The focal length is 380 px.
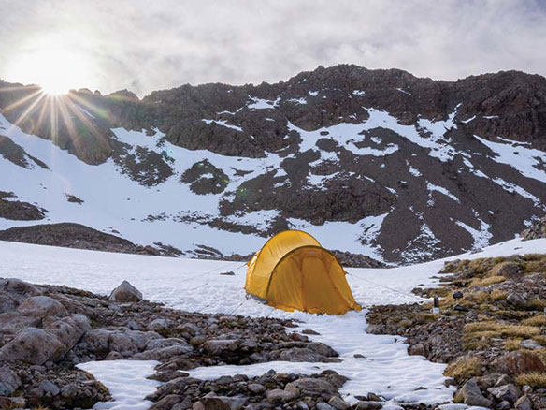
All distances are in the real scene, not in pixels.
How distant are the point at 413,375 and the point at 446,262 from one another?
1640cm

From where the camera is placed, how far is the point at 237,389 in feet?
17.4

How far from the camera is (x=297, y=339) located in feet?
28.6

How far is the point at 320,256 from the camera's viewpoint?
43.4 feet

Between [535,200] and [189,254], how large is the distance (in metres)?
61.2

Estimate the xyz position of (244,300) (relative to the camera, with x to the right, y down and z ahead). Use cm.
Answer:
(-100, 343, 1345)

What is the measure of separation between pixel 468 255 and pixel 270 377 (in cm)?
1945

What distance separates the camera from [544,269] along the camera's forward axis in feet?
45.3

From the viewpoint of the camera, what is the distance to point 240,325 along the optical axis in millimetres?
9727

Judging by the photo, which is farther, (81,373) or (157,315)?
(157,315)

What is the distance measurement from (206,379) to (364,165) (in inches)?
3007

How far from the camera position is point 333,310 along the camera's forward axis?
12650 mm

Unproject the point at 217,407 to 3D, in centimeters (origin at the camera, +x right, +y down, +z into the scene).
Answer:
(-67, 248, 454)

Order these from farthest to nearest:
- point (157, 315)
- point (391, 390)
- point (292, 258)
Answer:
1. point (292, 258)
2. point (157, 315)
3. point (391, 390)

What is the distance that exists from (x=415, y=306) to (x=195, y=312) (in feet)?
24.3

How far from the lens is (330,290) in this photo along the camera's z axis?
1302 centimetres

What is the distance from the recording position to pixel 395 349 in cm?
823

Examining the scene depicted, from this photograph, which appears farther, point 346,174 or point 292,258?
point 346,174

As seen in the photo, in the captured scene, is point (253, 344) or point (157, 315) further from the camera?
point (157, 315)

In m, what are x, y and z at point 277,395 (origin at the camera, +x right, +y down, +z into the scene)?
(0.07, 2.59, 5.00)

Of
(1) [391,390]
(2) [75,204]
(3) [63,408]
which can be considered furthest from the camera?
(2) [75,204]

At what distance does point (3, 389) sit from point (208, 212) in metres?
67.3

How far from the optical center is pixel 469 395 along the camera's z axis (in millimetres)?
4971
